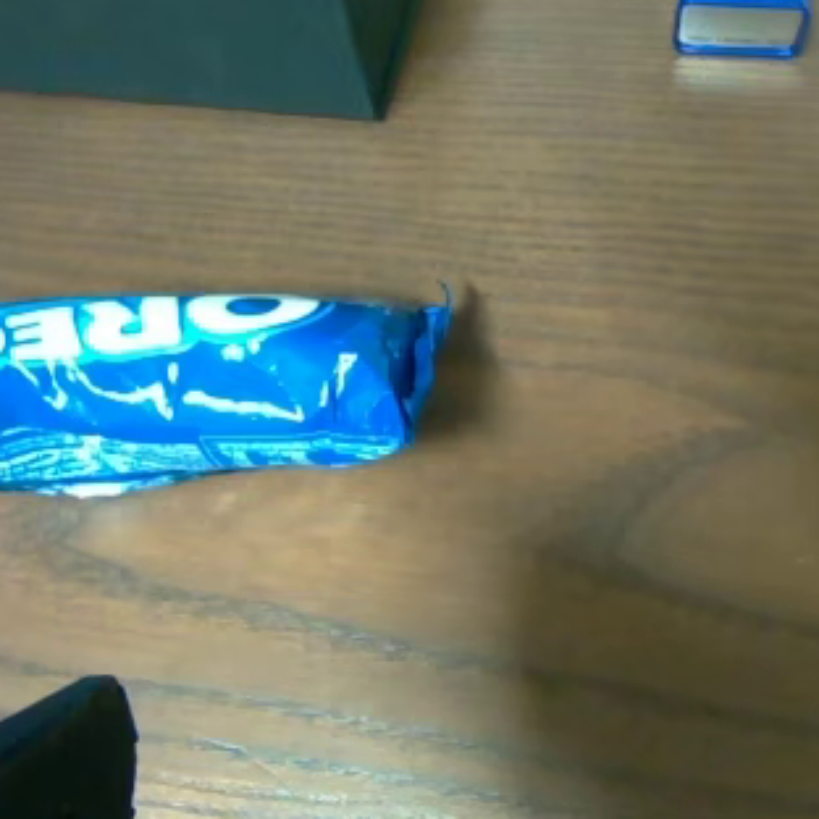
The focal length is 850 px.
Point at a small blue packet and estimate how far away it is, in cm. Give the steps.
Position in the image: (741, 17)
Endpoints: (678, 9), (807, 9)
Span in pixels = 807 - 678 = 129 px
Real span ~ 3.7 cm
Distance = focal length * real span / span in pixels = 850 * 3.7 / 129 = 24.4 cm
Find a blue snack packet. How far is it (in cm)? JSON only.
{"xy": [129, 392], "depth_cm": 18.3}
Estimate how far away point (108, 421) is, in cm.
18.6
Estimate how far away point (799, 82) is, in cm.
26.2
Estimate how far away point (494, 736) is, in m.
0.193
